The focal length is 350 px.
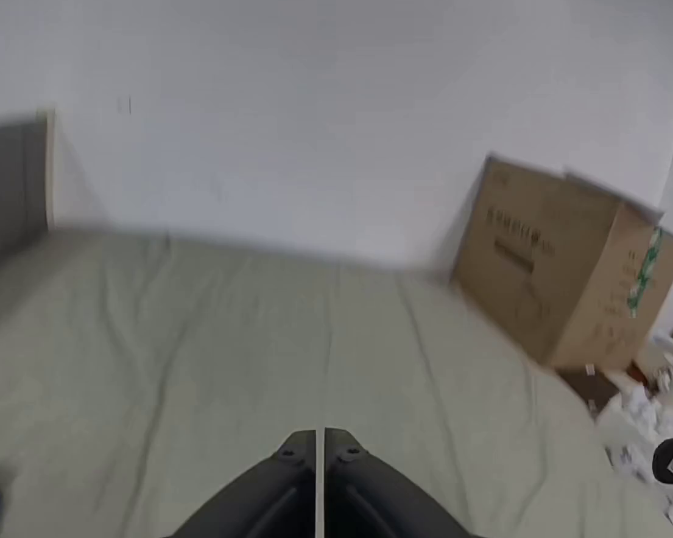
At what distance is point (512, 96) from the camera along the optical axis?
3.625 ft

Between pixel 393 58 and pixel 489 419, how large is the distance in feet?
3.468

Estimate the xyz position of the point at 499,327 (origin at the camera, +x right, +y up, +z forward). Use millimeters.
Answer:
(521, -181, 1022)

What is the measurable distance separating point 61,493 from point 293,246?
3.264 ft

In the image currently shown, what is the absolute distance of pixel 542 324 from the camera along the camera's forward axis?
2.814 ft

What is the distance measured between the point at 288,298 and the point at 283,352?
0.765 ft

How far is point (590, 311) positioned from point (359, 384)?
66.6cm

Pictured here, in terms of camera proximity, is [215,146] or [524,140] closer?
[215,146]

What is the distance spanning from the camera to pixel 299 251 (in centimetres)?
118.7

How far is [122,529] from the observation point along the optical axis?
9.85 inches

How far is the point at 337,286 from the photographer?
1007 mm

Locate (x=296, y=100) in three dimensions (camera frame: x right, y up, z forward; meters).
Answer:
(-0.119, 0.525, 0.994)

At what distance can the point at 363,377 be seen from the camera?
0.629 m

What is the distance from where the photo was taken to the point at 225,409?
1.539 ft

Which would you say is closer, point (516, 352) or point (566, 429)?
point (566, 429)

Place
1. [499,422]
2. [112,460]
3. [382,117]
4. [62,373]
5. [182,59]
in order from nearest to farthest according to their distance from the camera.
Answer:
[112,460]
[62,373]
[499,422]
[182,59]
[382,117]

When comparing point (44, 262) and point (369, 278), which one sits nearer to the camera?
point (44, 262)

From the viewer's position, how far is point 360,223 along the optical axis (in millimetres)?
1194

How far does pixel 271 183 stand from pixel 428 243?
613 millimetres

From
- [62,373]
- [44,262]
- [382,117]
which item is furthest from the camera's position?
[382,117]

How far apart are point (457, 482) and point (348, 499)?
0.479 metres

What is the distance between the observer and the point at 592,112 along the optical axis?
1181mm

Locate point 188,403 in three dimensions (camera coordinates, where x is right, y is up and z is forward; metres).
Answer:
(-0.219, -0.199, 0.458)
